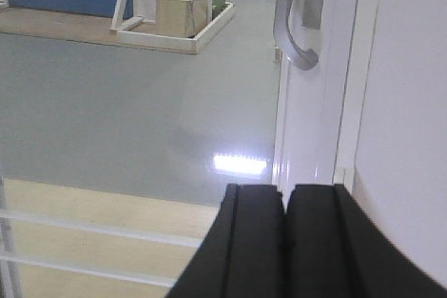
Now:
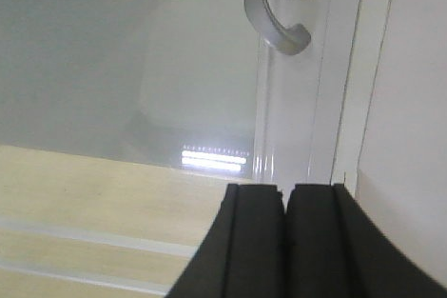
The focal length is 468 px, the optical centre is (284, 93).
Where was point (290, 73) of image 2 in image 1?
[303, 87]
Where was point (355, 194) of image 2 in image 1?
[352, 192]
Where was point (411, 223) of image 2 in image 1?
[400, 214]
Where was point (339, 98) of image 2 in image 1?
[339, 106]
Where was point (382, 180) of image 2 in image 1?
[375, 175]
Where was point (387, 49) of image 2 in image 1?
[374, 68]
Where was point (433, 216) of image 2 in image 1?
[417, 207]
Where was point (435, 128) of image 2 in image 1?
[413, 130]
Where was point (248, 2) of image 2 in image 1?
[275, 30]
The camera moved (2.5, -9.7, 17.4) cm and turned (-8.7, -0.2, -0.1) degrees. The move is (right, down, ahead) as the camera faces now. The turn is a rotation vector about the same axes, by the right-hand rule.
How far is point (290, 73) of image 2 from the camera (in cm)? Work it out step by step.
Same point in image 1: (303, 87)
Lens distortion: small
Corrected for the turn = (303, 87) rotated by (8.7, 0.2, 0.1) degrees = (305, 15)
Parallax in y = 15 - 73 = -58 px
Pixels from centre = 15 - 93 = -78 px
Depth = (focal length * move down - pixels from centre * move ahead) / parallax = (468 * (-9.7) - (-78) * 17.4) / (-58) = (-4539.6 - (-1357.2)) / (-58) = -3182.4 / (-58) = 54.9 cm
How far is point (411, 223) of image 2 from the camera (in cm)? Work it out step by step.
Same point in image 1: (400, 214)
Lens distortion: small
Corrected for the turn = (400, 214) rotated by (8.7, 0.2, 0.1) degrees = (398, 141)
Parallax in y = 141 - 223 = -82 px
Pixels from centre = 141 - 93 = 48 px
Depth = (focal length * move down - pixels from centre * move ahead) / parallax = (468 * (-9.7) - 48 * 17.4) / (-82) = (-4539.6 - 835.2) / (-82) = -5374.8 / (-82) = 65.5 cm
